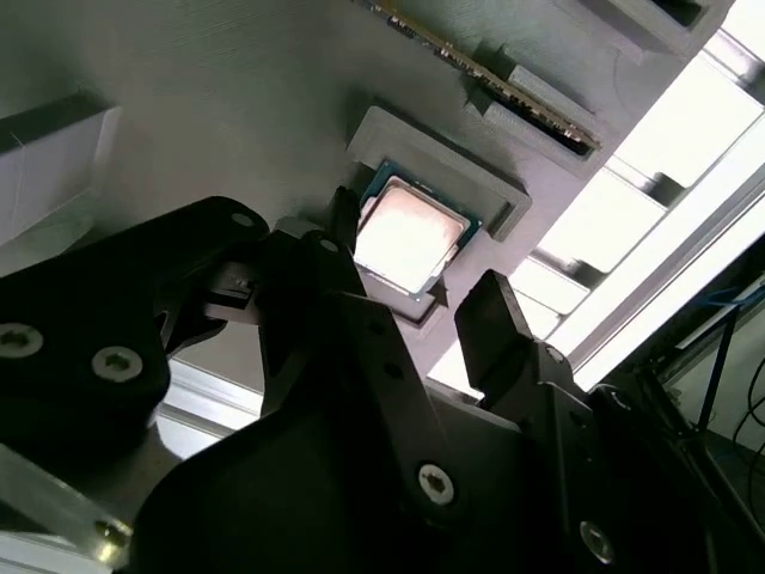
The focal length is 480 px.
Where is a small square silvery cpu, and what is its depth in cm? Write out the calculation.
Pixel: (412, 232)
Endpoints: (376, 278), (434, 191)
Size in pixels = sqrt((434 - 376)^2 + (278 - 191)^2) = 105 px
Physical size: about 3.5 cm
Distance from the camera = focal length * physical size / size in pixels = 480 * 3.5 / 105 = 16.0 cm
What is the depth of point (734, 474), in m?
1.36
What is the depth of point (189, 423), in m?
0.24
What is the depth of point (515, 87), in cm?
11.8
